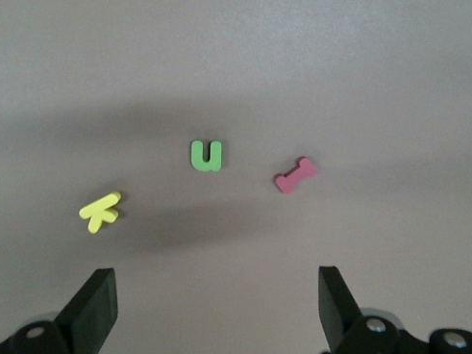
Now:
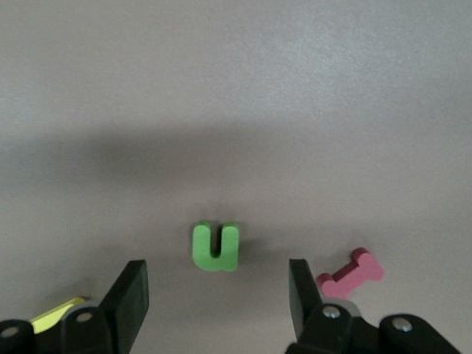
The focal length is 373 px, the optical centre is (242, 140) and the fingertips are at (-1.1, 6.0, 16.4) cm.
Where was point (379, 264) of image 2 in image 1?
[314, 165]
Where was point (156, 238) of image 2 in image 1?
[166, 151]
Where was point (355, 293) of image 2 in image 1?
[297, 186]
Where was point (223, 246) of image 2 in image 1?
[211, 154]
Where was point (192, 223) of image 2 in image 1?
[190, 140]
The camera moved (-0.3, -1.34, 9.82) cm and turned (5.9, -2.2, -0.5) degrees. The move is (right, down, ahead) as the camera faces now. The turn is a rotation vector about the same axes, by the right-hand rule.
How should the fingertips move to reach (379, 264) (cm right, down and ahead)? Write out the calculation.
Match in image 1: (314, 165)
Lens distortion: small
Without the rotation = (314, 165) rotated by (-5.9, 2.2, 0.5) degrees = (330, 205)
Parallax in y = 205 - 264 = -59 px
Pixels from centre = 205 - 140 = 65 px
Depth = (focal length · move down - pixels from centre · move ahead) / parallax = (373 · (-1.34) - 65 · 9.82) / (-59) = (-499.82 - 638.3) / (-59) = -1138.12 / (-59) = 19.3 cm
Right of the camera = (x - centre x) · depth / focal length = (379 - 242) · 19.3 / 373 = 7.1 cm
Down from the camera = (y - centre y) · depth / focal length = (264 - 140) · 19.3 / 373 = 6.4 cm
From the fingertips = (right, down, depth) - fingertips = (7.1, 6.4, 19.3) - (-1.1, 6.0, 16.4) = (8.2, 0.4, 2.9) cm
Between the fingers? no
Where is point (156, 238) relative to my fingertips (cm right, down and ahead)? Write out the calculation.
Match in image 1: (166, 151)
Lens distortion: small
Without the rotation = (166, 151) rotated by (-5.9, 2.2, 0.5) degrees = (180, 189)
Parallax in y = 189 - 238 = -49 px
Pixels from centre = 189 - 140 = 49 px
Depth = (focal length · move down - pixels from centre · move ahead) / parallax = (373 · (-1.34) - 49 · 9.82) / (-49) = (-499.82 - 481.18) / (-49) = -981 / (-49) = 20.0 cm
Right of the camera = (x - centre x) · depth / focal length = (156 - 242) · 20.0 / 373 = -4.6 cm
Down from the camera = (y - centre y) · depth / focal length = (238 - 140) · 20.0 / 373 = 5.3 cm
From the fingertips = (right, down, depth) - fingertips = (-4.6, 5.3, 20.0) - (-1.1, 6.0, 16.4) = (-3.5, -0.7, 3.6) cm
Between the fingers? no
